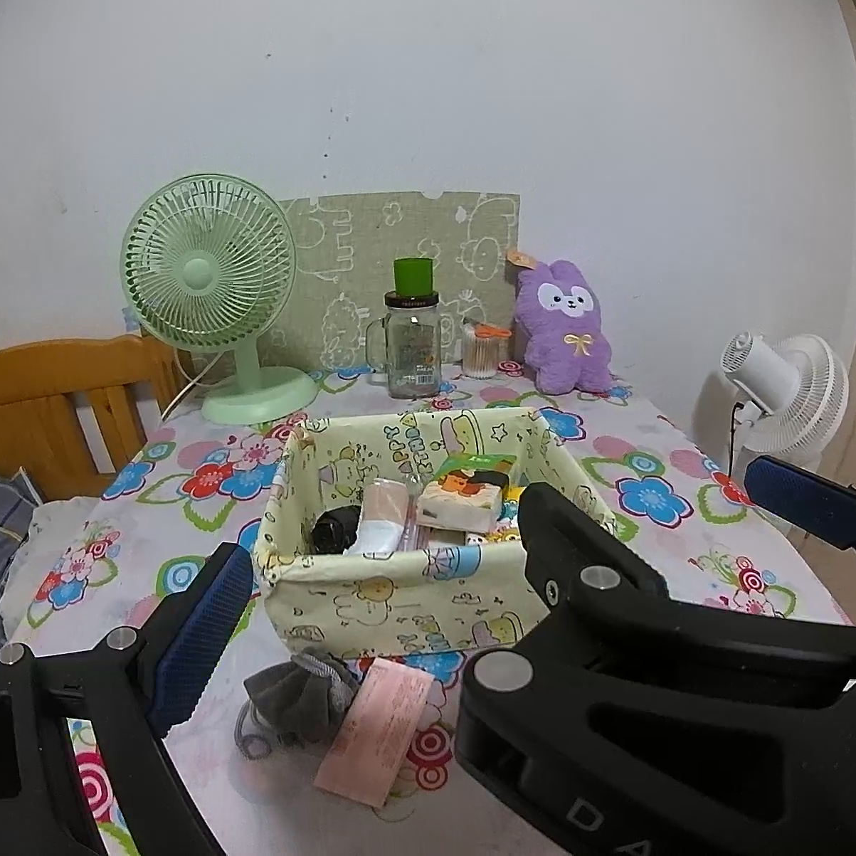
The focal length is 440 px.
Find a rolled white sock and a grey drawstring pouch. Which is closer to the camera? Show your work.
Rolled white sock: at (378, 536), depth ≈ 26.7 cm
Grey drawstring pouch: at (300, 696), depth ≈ 19.5 cm
Comparison: 19.5 < 26.7
Answer: grey drawstring pouch
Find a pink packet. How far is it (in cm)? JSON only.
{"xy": [375, 728], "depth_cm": 20.0}
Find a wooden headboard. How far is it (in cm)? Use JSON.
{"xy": [44, 401], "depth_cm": 65.4}
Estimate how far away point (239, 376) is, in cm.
58.5
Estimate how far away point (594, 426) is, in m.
0.512
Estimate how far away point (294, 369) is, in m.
0.664
